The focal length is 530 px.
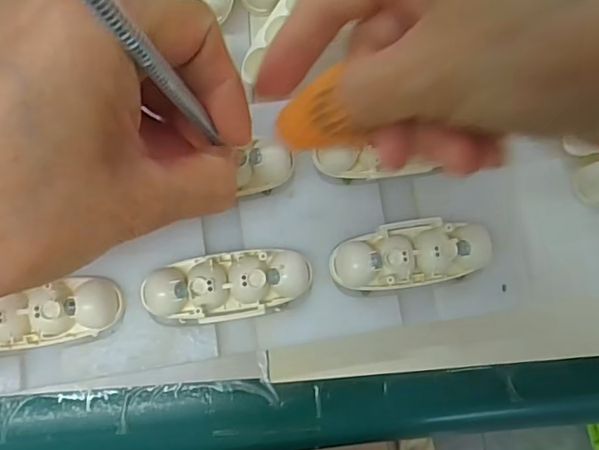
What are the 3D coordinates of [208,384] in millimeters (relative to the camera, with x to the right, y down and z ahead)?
(-38, 67, 225)

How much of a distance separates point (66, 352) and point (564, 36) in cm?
19.3

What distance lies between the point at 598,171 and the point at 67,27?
0.733 ft

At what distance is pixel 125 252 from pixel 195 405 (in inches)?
2.78

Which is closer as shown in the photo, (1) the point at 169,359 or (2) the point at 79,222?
(2) the point at 79,222

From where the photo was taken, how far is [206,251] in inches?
8.46

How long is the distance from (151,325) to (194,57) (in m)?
0.10

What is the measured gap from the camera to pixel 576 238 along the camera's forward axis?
0.797 ft

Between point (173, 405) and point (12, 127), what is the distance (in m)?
0.14

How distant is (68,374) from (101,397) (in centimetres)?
2.4

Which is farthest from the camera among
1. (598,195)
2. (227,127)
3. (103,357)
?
(598,195)

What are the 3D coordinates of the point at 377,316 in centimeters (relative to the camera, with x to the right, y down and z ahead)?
(3.1, 3.7, 21.6)

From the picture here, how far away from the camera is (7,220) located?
0.392 ft

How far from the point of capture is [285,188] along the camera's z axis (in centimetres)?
21.8

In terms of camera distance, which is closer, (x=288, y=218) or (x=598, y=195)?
(x=288, y=218)

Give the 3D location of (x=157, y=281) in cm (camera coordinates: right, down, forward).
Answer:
(-5.2, 2.1, 19.7)

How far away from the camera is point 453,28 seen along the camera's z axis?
0.406 ft

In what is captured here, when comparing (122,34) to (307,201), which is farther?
(307,201)

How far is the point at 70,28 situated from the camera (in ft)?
0.39

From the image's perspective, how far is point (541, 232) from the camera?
0.24 metres

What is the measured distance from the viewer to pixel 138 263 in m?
0.21

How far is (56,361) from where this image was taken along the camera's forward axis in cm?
20.3

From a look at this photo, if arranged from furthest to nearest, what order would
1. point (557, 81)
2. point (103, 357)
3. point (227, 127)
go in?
point (103, 357) > point (227, 127) > point (557, 81)
